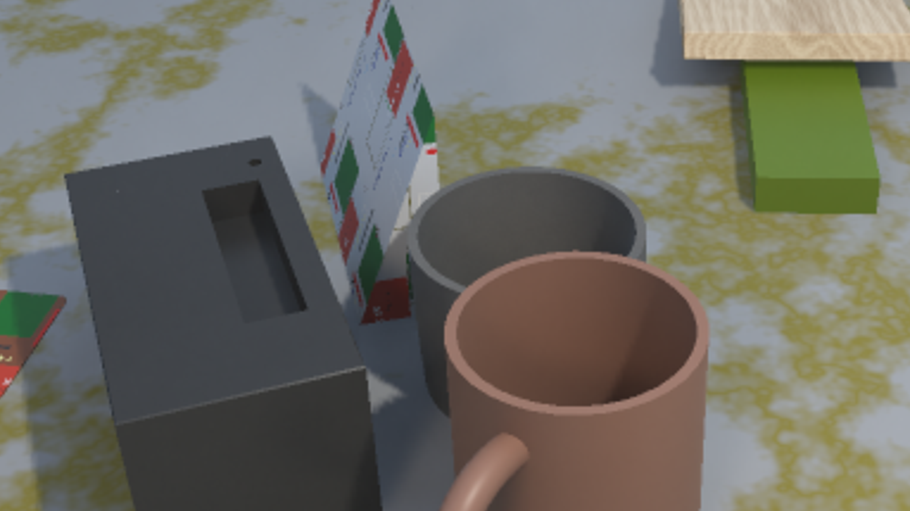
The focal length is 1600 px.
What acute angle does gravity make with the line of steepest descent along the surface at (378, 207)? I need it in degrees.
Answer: 21
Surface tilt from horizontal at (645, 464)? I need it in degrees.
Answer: 90
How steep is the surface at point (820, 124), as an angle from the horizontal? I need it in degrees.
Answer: 0
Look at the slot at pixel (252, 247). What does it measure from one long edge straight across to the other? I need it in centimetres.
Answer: 1.8
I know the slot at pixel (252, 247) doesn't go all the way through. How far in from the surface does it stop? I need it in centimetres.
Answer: 1.2
